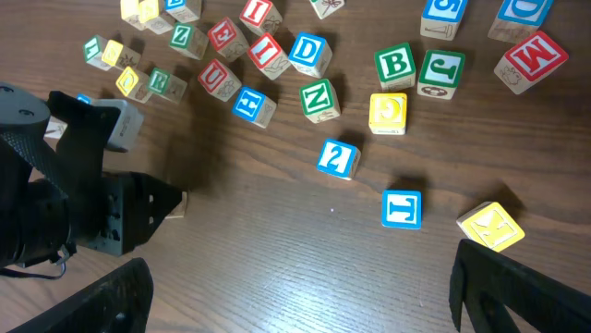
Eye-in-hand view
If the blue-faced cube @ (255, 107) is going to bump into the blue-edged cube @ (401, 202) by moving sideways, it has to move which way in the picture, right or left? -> right
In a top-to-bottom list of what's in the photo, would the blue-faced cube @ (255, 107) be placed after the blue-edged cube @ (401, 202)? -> no
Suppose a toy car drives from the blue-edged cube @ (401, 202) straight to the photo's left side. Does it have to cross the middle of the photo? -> yes
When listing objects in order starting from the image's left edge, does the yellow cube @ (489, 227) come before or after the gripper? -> after
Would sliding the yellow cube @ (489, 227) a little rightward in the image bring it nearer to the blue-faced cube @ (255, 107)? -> no
